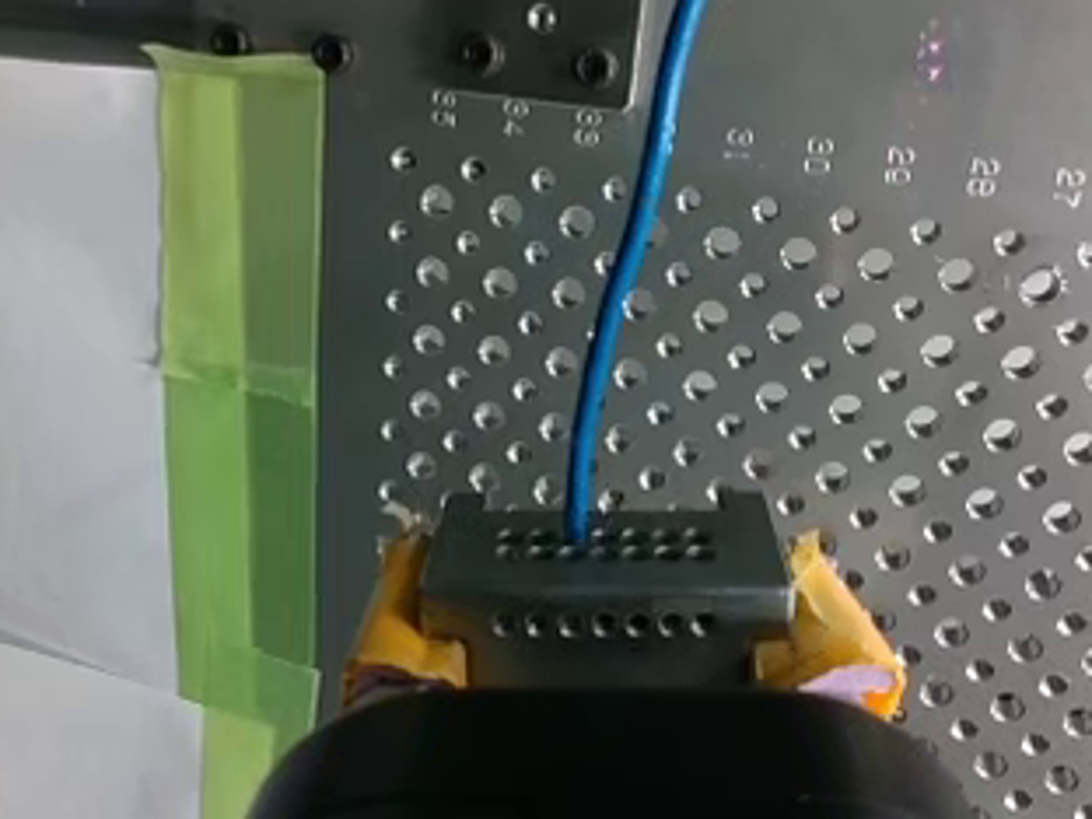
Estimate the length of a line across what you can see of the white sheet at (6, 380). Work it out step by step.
Real span ≈ 19.8 cm
Edges: (6, 635), (7, 61)
Apparent span = √((7 − 6)² + (635 − 61)²) = 574 px
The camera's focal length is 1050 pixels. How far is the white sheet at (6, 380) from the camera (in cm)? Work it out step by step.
Depth = focal length × real span ÷ apparent span = 1050 × 19.8 ÷ 574 = 36.2 cm
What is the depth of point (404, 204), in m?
0.29
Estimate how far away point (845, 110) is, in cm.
26.2
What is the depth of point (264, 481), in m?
0.33
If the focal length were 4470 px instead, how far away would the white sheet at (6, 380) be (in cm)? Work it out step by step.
Depth = focal length × real span ÷ apparent span = 4470 × 19.8 ÷ 574 = 154.2 cm
